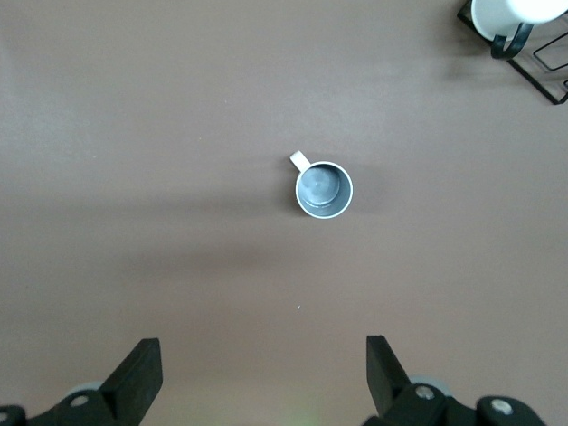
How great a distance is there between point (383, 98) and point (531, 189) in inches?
11.89

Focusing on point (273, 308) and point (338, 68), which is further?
point (273, 308)

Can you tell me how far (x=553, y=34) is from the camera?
21.45 inches

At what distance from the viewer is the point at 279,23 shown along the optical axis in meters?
0.555

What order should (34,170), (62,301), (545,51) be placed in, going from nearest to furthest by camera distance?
(545,51) < (34,170) < (62,301)

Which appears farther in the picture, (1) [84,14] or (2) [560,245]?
(2) [560,245]

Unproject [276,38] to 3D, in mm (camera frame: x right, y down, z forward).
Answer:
(-12, -279, 559)

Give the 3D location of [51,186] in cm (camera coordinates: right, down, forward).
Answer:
(-40.7, -4.6, 61.1)

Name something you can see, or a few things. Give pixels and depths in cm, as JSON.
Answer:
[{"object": "cup", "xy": [324, 188], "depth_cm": 59.1}]

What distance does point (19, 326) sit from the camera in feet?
2.168

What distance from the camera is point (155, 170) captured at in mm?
602

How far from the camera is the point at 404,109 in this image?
1.885ft

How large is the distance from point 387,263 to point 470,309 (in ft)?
0.597

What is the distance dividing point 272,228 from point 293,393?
1.092ft

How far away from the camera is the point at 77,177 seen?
0.607 metres

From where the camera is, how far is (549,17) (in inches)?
16.07

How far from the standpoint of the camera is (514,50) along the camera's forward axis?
1.447 feet

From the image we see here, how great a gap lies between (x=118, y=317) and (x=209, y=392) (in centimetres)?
22.8
